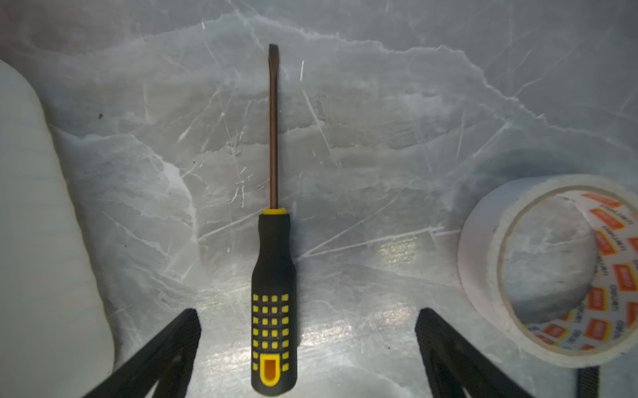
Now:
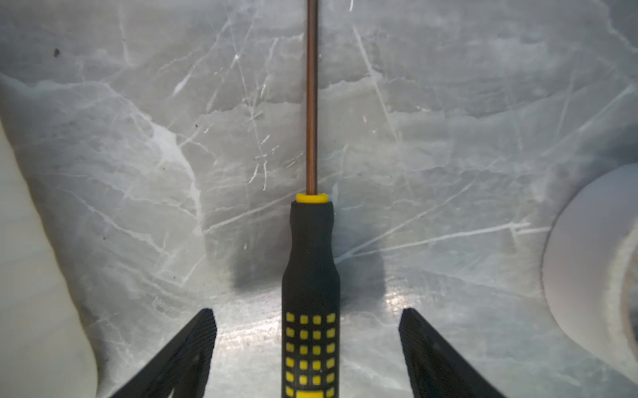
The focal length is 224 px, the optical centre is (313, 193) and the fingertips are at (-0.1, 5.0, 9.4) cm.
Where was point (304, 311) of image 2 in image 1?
[266, 294]
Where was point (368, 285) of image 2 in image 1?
[322, 279]
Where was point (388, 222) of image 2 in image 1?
[335, 229]
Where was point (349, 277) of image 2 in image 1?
[307, 272]
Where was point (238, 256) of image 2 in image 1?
[223, 258]
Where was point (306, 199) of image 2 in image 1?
[269, 212]
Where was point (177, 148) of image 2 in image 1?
[180, 178]
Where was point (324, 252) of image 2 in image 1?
[282, 250]
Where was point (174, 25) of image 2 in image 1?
[180, 94]
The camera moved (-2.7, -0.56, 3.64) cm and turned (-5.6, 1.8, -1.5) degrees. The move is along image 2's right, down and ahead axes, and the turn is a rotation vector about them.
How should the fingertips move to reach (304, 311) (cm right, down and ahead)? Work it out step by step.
Match in image 1: (266, 294)
Lens distortion: small
Without the rotation = (266, 294) rotated by (5.6, -1.8, 1.5) degrees = (258, 268)
Shift in x = 258 - 304 = -46 px
Pixels from centre = 258 - 313 = -55 px
Depth = (focal length × move right - pixels from centre × move ahead) / shift = (224 × (-2.7) - (-55) × 3.64) / (-46) = (-604.8 - (-200.2)) / (-46) = -404.6 / (-46) = 8.8 cm
Right of the camera ≈ -0.3 cm
Down from the camera ≈ 4.4 cm
Offset = (right, down, depth) - fingertips = (-0.3, 4.4, 8.8) - (-0.1, 5.0, 9.4) = (-0.2, -0.6, -0.6) cm
Between the fingers? yes
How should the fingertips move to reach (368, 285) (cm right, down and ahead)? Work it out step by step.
Match in image 1: (322, 279)
Lens distortion: small
Without the rotation = (322, 279) rotated by (5.6, -1.8, 1.5) degrees = (313, 255)
Shift in x = 313 - 368 = -55 px
Pixels from centre = 313 - 313 = 0 px
Depth = (focal length × move right - pixels from centre × move ahead) / shift = (224 × (-2.7) - 0 × 3.64) / (-55) = (-604.8 - 0) / (-55) = -604.8 / (-55) = 11.0 cm
Right of the camera ≈ 2.7 cm
Down from the camera ≈ 4.2 cm
Offset = (right, down, depth) - fingertips = (2.7, 4.2, 11.0) - (-0.1, 5.0, 9.4) = (2.8, -0.8, 1.6) cm
Between the fingers? no
